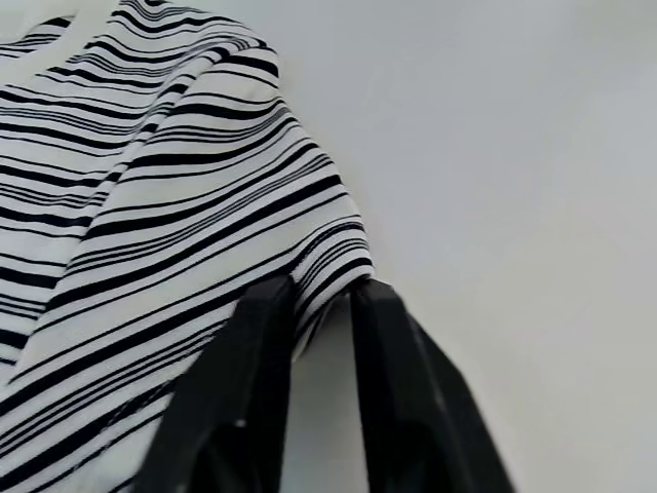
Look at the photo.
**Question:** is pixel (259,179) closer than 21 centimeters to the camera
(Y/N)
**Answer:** Y

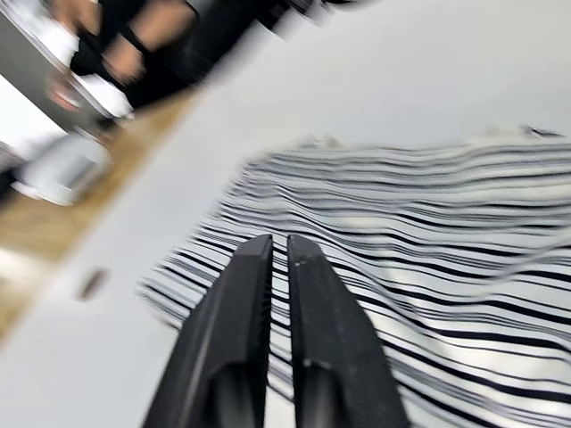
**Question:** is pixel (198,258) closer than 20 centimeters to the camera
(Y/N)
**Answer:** N

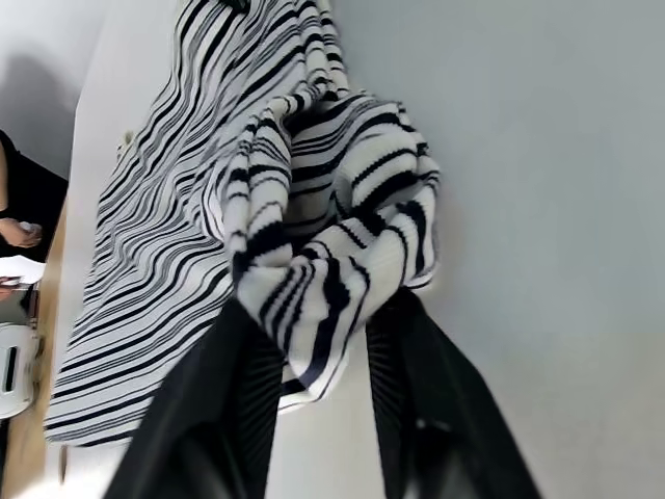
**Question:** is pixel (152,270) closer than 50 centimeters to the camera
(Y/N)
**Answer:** Y

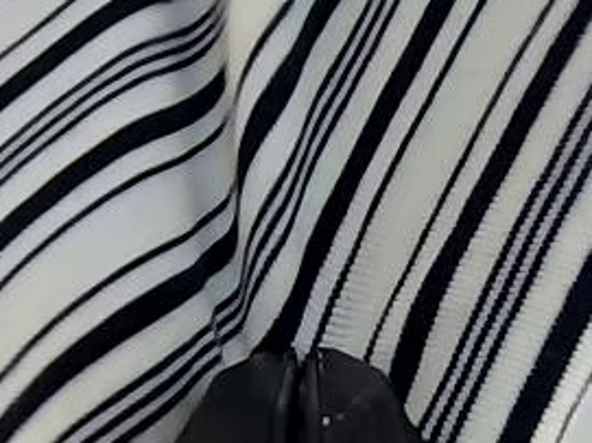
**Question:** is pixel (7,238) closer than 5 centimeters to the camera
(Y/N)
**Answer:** N

